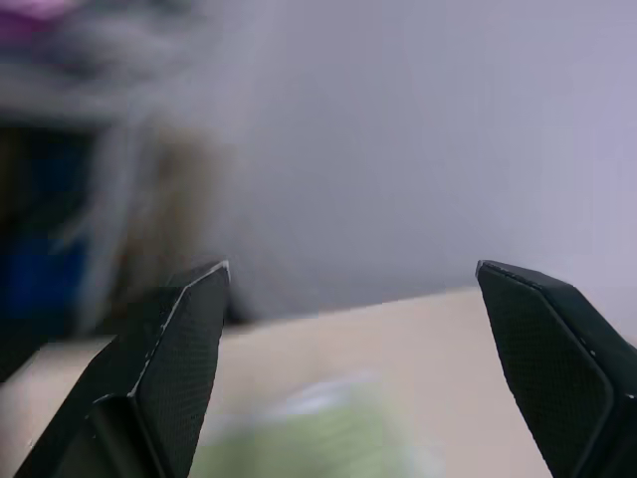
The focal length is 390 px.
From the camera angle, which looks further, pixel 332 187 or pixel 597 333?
pixel 332 187

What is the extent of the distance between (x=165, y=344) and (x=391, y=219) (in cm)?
84.4

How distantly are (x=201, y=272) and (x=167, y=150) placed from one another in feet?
2.800

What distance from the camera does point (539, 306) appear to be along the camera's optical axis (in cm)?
7.4

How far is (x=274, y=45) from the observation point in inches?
32.28

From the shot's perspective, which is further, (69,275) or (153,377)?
(69,275)

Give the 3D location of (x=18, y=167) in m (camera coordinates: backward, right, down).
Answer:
(-0.811, -0.628, -0.154)

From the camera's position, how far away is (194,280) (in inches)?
3.21

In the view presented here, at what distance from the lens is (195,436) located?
0.076 metres

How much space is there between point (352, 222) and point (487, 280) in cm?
80.6

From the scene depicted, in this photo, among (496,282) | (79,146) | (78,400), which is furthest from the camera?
(79,146)

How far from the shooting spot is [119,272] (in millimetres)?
904

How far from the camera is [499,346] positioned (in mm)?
93

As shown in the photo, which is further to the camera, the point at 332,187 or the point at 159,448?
the point at 332,187

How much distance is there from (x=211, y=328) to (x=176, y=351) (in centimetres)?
1.9

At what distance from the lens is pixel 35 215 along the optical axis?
842 millimetres

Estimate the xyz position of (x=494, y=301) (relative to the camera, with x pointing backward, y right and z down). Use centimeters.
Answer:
(-9.4, 4.2, 1.4)

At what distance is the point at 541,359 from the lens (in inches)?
2.89

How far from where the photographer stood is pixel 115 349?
6.3 centimetres

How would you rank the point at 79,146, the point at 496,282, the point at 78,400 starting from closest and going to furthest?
the point at 78,400, the point at 496,282, the point at 79,146

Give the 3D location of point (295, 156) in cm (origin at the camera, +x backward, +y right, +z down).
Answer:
(-86.9, -5.3, -18.6)

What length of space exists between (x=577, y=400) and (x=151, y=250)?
966 millimetres
